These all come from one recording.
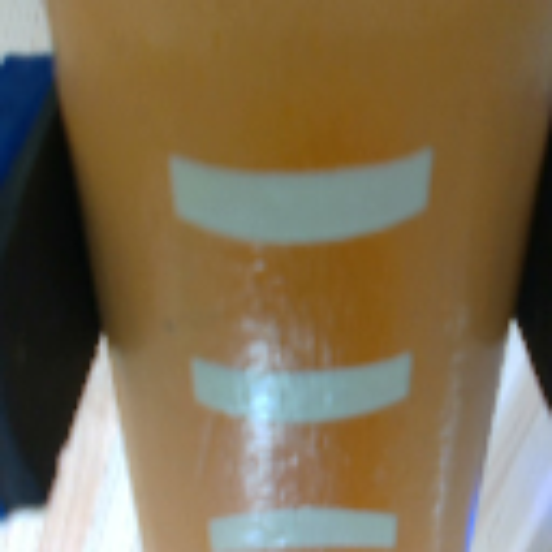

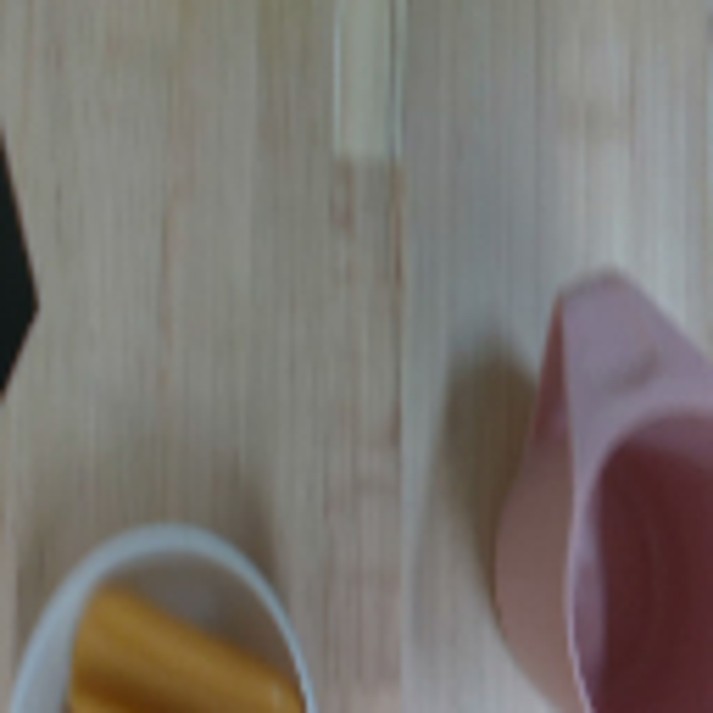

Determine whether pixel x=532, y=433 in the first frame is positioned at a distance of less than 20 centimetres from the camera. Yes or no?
no

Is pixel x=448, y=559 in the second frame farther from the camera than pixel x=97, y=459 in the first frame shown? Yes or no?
no

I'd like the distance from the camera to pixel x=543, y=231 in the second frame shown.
29.5 centimetres

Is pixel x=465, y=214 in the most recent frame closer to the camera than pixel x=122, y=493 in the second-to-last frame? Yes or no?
yes

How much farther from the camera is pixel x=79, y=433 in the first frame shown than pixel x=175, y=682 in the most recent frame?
15.0 centimetres

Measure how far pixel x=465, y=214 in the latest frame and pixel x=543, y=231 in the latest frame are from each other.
3.3 centimetres

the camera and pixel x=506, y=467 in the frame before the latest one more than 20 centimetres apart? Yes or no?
yes

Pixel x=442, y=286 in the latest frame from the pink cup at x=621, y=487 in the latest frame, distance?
9.2 centimetres

